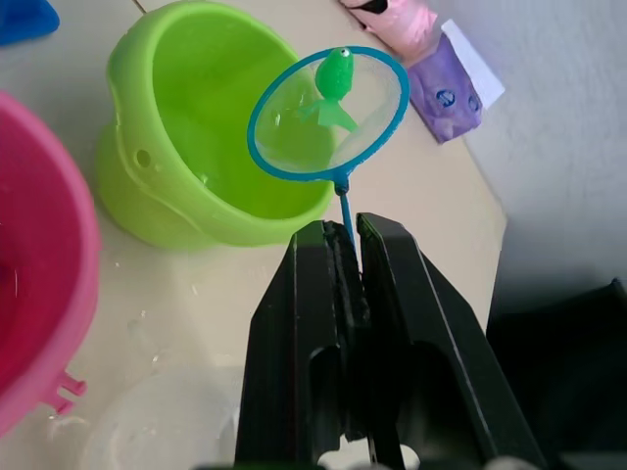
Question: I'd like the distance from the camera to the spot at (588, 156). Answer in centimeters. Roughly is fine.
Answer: Estimated at 59 cm.

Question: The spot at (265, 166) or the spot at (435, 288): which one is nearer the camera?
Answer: The spot at (435, 288) is closer to the camera.

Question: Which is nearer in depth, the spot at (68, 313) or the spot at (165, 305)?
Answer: The spot at (68, 313) is nearer the lens.

